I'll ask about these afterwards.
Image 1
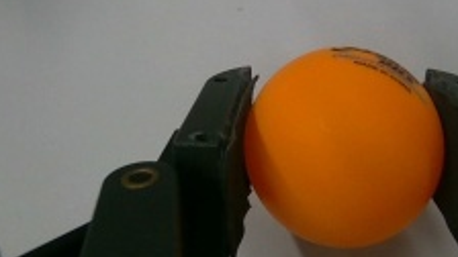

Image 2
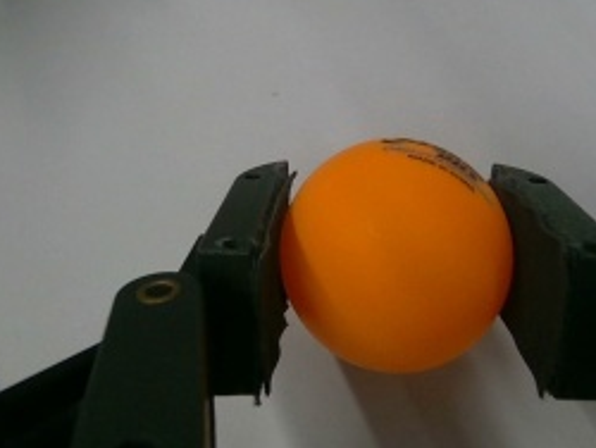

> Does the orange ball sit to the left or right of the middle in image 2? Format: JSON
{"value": "right"}
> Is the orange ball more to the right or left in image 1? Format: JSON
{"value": "right"}
